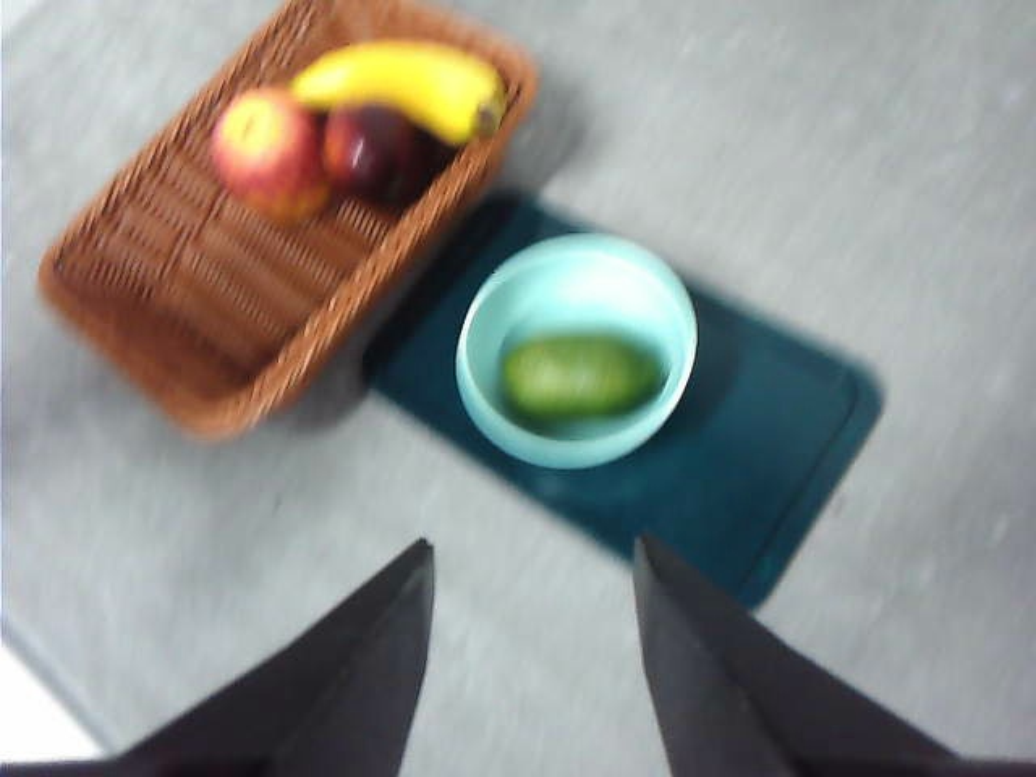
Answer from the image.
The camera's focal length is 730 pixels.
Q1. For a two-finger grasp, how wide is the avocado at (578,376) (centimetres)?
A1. roughly 4.5 cm

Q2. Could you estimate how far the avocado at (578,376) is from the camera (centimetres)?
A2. roughly 36.6 cm

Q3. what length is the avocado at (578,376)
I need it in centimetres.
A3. roughly 8.4 cm

